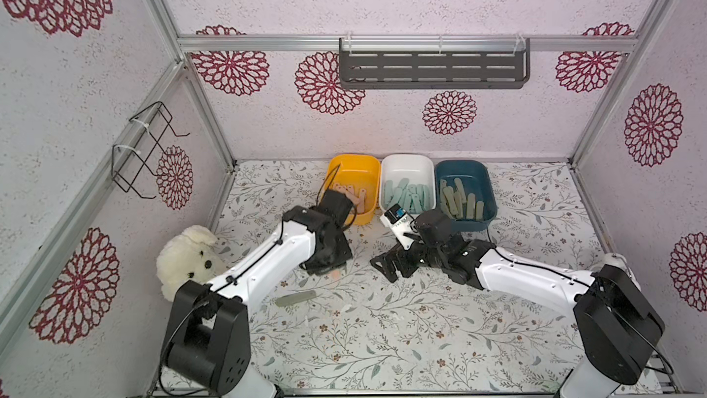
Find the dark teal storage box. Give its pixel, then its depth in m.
(476, 175), 1.163 m
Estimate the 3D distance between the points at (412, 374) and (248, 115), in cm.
87.0
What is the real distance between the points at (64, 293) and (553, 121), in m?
1.28
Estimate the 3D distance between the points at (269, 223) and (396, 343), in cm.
50.2
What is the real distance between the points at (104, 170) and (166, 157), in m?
0.23
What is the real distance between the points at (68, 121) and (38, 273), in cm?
26.5
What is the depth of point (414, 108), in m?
1.13
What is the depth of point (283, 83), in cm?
105.7
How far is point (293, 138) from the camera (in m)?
1.21
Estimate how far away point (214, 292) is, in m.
0.46
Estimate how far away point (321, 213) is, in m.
0.70
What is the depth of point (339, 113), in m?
1.14
